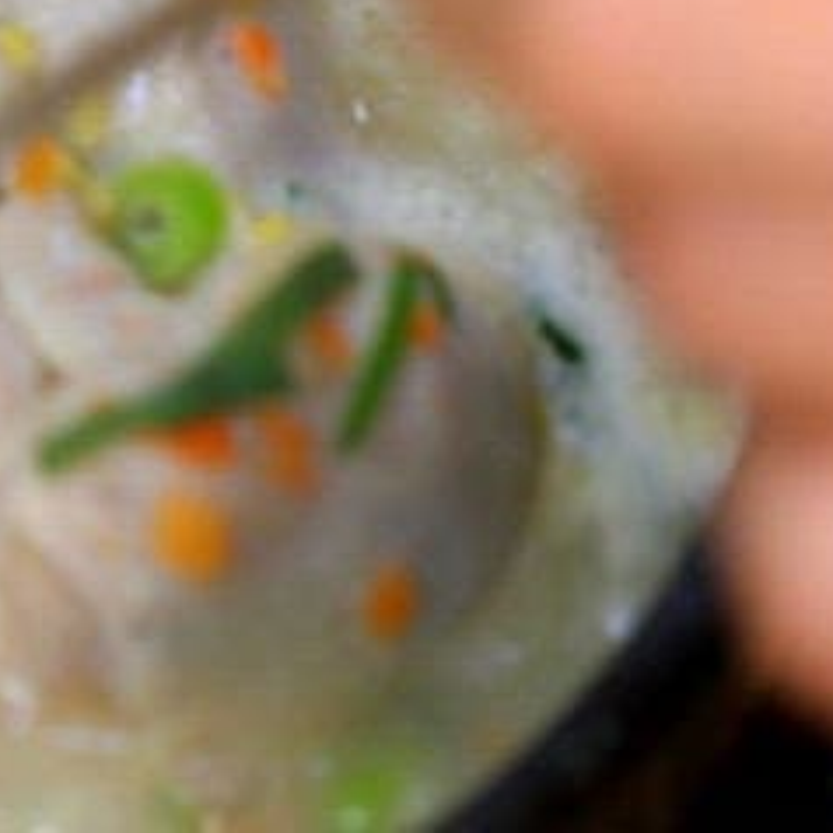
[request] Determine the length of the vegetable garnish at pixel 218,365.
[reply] 1.4 inches
